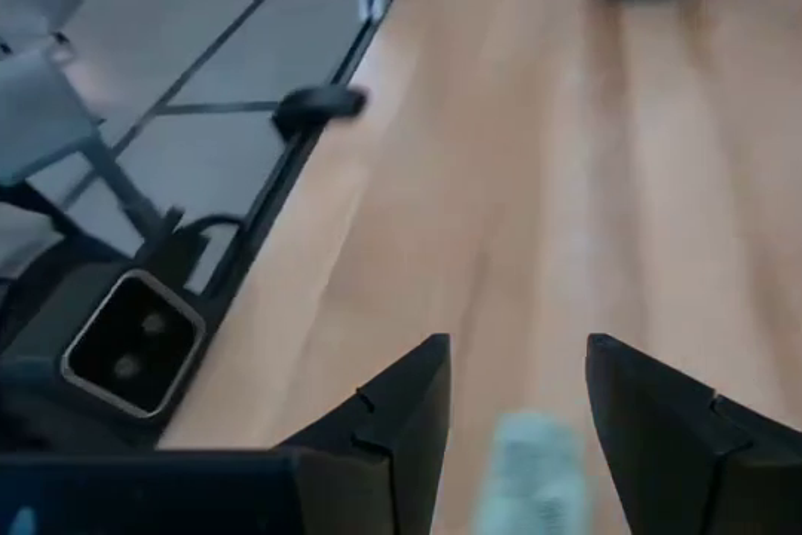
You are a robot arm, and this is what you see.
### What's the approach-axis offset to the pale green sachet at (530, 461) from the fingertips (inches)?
1.1 in or so.

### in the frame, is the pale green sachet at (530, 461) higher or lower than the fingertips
The pale green sachet at (530, 461) is lower in the frame.

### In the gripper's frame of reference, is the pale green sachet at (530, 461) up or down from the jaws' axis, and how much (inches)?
Shift 2.2 in down.

